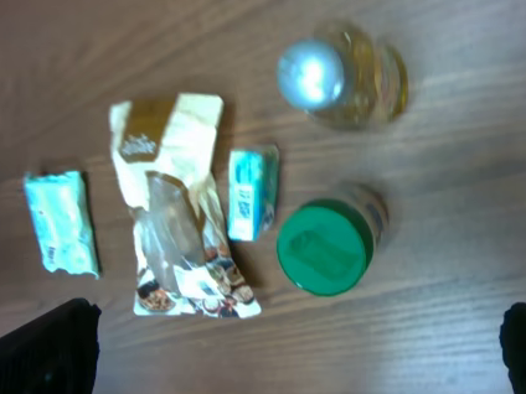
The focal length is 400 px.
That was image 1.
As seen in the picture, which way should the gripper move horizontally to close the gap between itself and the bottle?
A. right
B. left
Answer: A
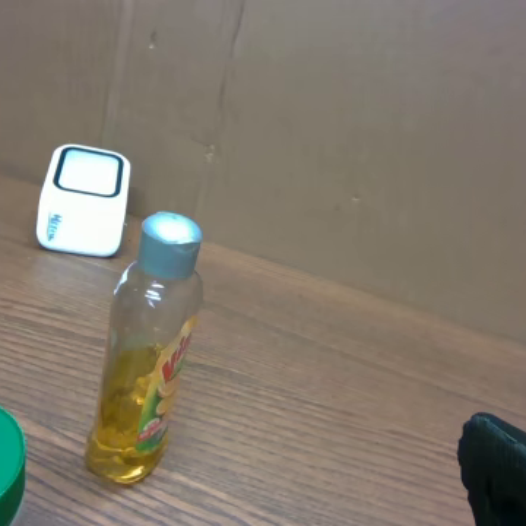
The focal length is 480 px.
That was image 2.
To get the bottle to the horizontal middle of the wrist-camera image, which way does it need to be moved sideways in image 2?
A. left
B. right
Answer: B
